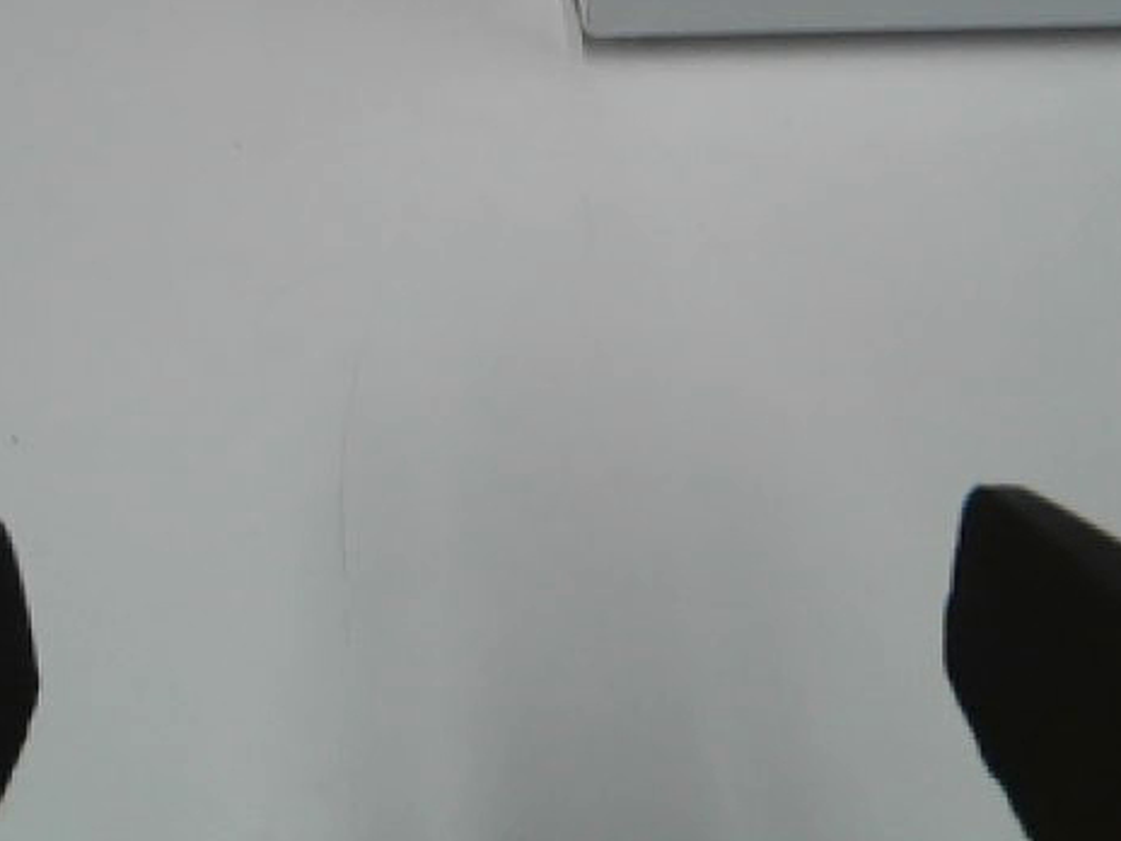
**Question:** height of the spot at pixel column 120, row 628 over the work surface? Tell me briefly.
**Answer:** It's 0 millimeters up.

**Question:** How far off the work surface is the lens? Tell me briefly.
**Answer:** The camera is at 361 millimeters.

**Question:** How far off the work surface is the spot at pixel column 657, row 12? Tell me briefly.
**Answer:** It's 29 millimeters up.

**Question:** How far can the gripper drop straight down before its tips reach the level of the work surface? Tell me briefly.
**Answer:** I'd estimate 244 millimeters.

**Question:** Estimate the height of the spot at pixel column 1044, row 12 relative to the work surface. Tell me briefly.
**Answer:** Its height is 21 millimeters.

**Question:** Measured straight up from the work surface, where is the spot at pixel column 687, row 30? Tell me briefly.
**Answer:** Its height is 17 millimeters.

